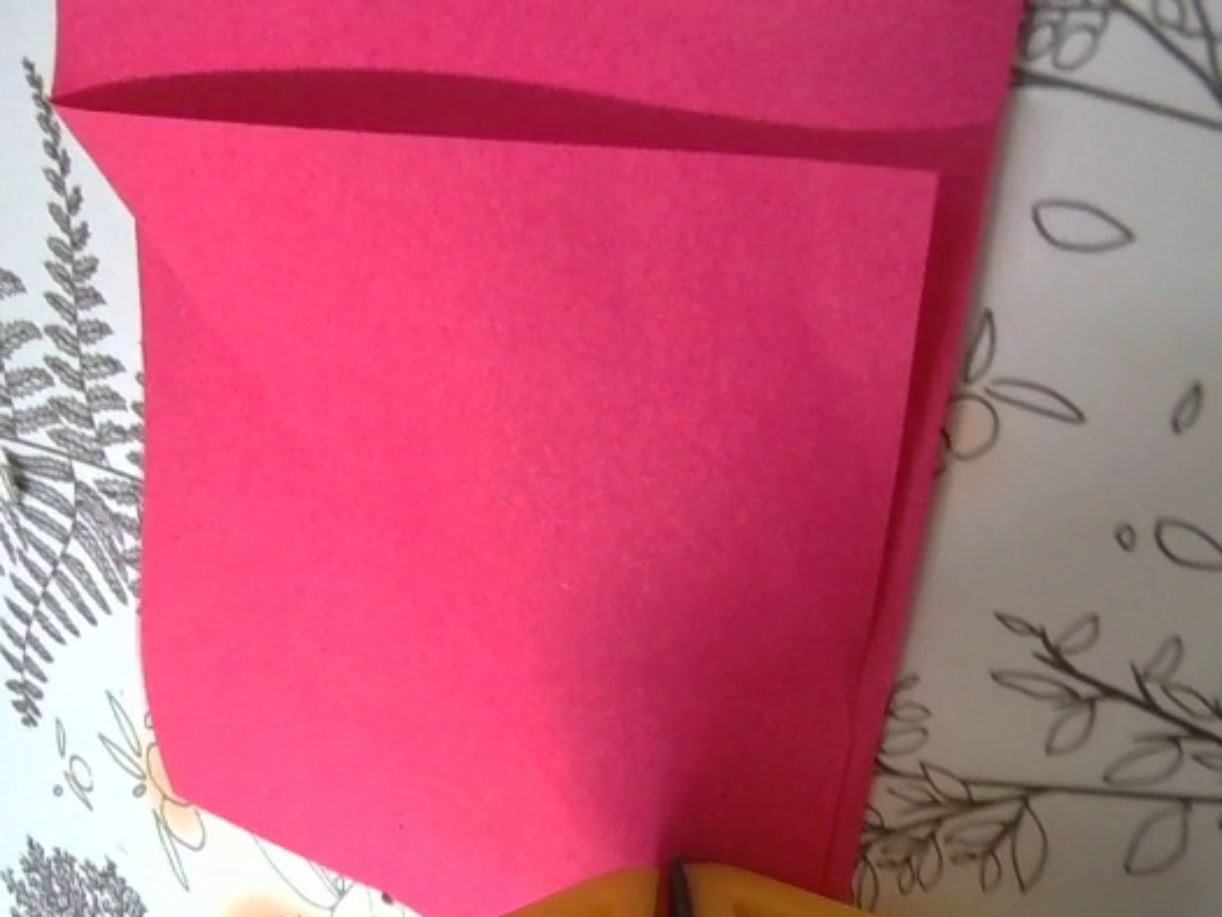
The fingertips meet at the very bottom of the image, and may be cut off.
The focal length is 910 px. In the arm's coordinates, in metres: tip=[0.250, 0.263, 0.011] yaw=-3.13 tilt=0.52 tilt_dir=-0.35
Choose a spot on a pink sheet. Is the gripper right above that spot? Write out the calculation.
Pink sheet: pixel (555, 303)
Where the gripper would land: (680, 897)
Gap right in the image ≈ -0.007 m
Gap up in the image ≈ 0.060 m
Image right, in the arm's axes = (cos(yaw), sin(yaw)) = (cos(-3.13), sin(-3.13)) = (-1.000, -0.012)
Image up, in the arm's axes = (-sin(yaw), cos(yaw)) = (0.012, -1.000)
Move = gap right × image right + gap up × image up = -0.007 × (-1.000, -0.012) + 0.060 × (0.012, -1.000) = (0.008, -0.060) m
Target = tip + move = (0.250, 0.263) + (0.008, -0.060) = (0.258, 0.203) m
Distance to move = √(0.008² + (-0.060)²) = 0.061 m
Lined up (within 0.02 m)? 0.061 ≥ 0.02, so no
